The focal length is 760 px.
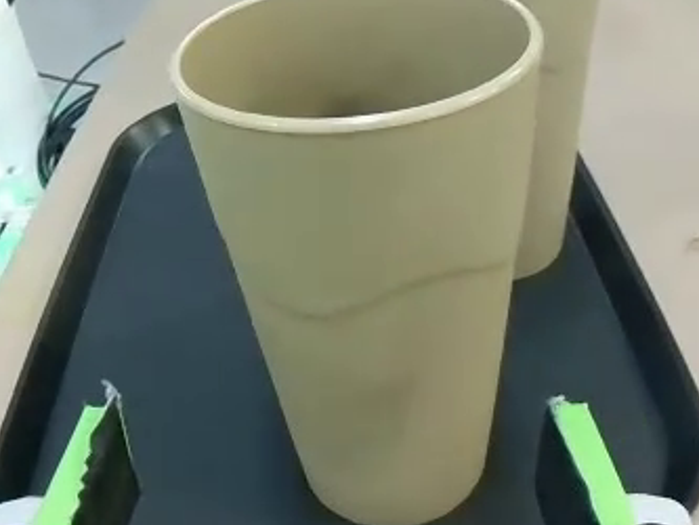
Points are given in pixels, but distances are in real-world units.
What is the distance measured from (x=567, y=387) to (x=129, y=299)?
0.201 metres

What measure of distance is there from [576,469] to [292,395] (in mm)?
111

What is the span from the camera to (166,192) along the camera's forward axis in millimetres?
415

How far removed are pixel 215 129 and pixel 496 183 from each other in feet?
0.196

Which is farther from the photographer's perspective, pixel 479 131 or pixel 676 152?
pixel 676 152

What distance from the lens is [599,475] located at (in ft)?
0.363

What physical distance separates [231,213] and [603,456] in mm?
93

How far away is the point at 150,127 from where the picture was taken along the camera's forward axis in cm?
46.0

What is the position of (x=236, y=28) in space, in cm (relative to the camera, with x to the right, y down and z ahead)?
(-3.0, -6.1, 19.1)

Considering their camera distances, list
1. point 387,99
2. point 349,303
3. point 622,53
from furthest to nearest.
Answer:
point 622,53 > point 387,99 > point 349,303

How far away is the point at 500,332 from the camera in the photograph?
0.675 ft

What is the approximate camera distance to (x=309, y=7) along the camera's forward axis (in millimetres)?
201

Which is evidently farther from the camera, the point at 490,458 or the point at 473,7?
the point at 490,458

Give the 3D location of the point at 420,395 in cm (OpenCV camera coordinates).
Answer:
(1.9, 3.5, 19.7)

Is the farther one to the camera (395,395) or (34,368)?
(34,368)

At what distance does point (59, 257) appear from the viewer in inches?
14.96

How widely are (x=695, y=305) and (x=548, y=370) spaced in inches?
3.11

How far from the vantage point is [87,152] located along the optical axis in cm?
46.3

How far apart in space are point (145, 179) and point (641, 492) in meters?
0.314

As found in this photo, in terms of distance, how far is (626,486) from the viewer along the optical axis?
0.800ft

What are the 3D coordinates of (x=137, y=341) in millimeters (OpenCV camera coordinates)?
(-93, 35, 327)

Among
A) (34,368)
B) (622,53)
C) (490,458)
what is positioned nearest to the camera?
(490,458)

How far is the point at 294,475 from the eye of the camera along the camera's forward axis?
26.4cm
